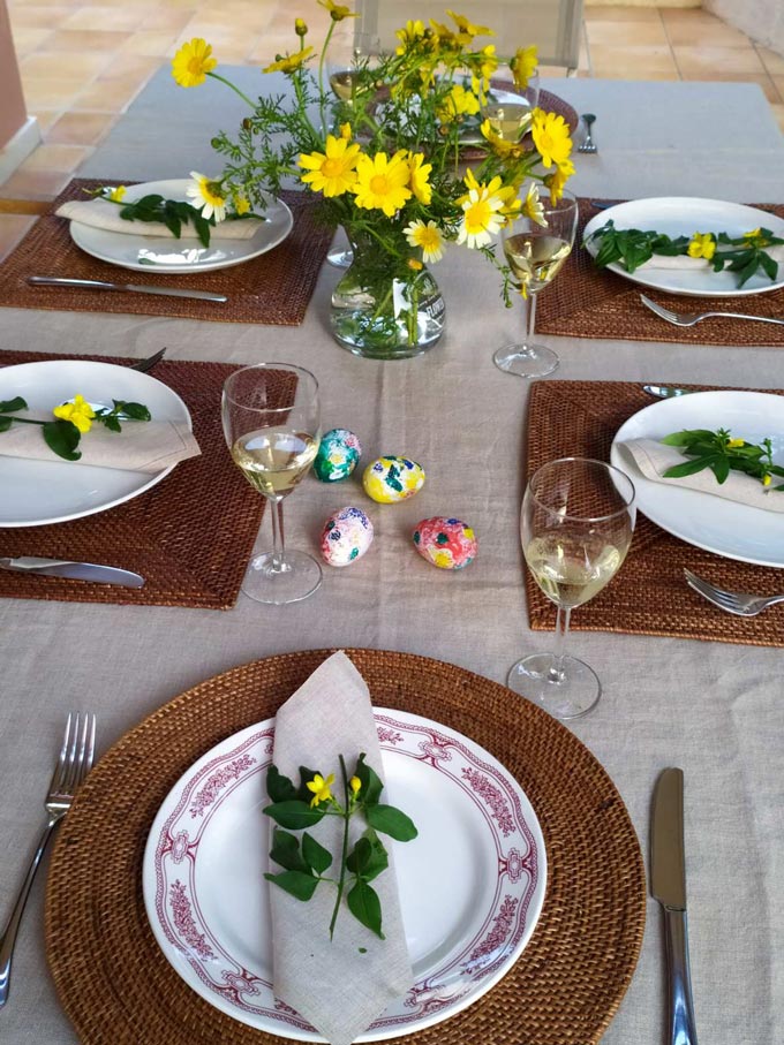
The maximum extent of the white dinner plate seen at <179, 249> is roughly 0.23 m.
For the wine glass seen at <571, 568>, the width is 0.07 m.
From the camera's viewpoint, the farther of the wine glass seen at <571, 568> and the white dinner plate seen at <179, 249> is the white dinner plate.
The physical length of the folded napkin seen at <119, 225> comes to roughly 0.22 m.
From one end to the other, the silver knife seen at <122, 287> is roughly 0.21 m.
